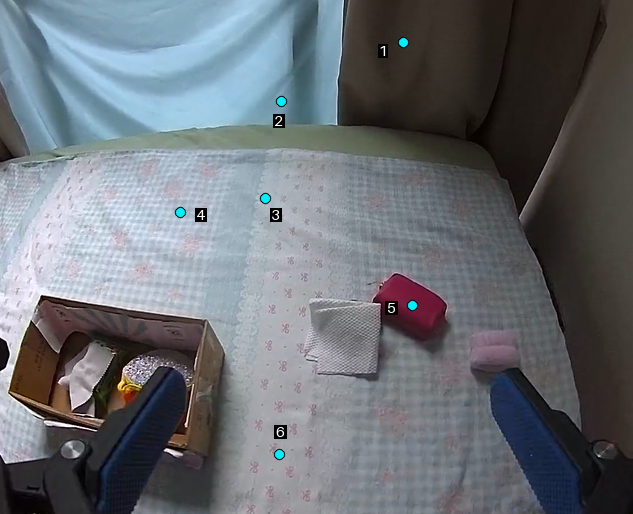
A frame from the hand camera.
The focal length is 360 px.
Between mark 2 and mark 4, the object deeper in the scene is mark 2.
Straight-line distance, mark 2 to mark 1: nineteen inches.
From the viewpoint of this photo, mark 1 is twenty-seven inches away.
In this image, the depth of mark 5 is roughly twenty inches.
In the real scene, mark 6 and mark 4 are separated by nineteen inches, point to point.
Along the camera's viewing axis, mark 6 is seventeen inches out.
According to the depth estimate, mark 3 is twenty-eight inches from the camera.
